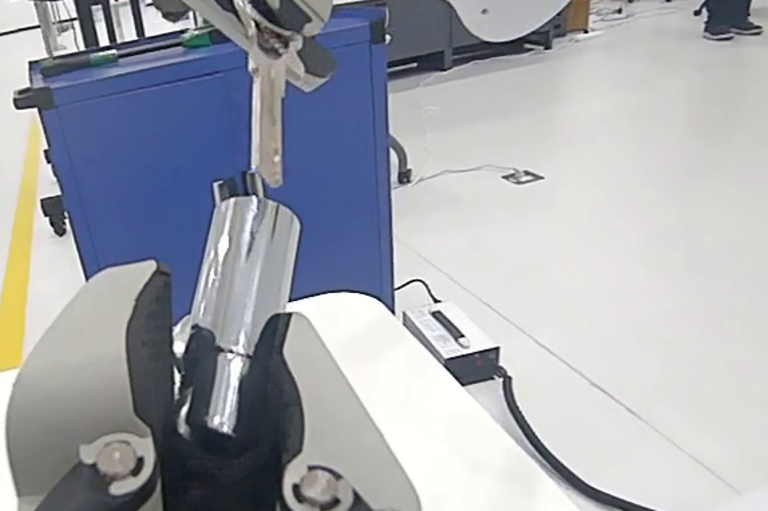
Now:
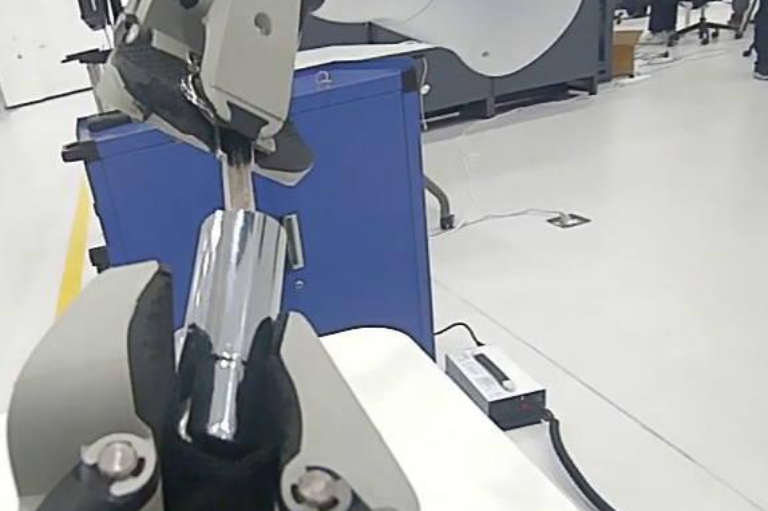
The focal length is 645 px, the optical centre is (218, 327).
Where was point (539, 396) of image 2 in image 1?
[493, 353]
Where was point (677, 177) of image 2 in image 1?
[628, 135]
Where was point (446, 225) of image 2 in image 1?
[403, 179]
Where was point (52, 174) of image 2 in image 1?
[0, 117]
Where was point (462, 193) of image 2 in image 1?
[419, 147]
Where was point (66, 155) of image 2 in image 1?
[18, 102]
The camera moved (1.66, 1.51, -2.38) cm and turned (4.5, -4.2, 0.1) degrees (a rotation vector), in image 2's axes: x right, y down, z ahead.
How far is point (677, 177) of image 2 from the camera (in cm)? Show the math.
Match in image 1: (628, 135)
Lens distortion: too large to triangulate
Depth by eye: about 268.0 cm
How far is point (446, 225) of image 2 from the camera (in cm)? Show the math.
Match in image 1: (403, 179)
Lens distortion: small
With the camera's turn undone = (403, 179) rotated by (-4.5, 4.2, -0.1) degrees = (452, 228)
Parallax in x = 452 - 446 = 6 px, too small to triangulate
Depth by eye: about 273.2 cm
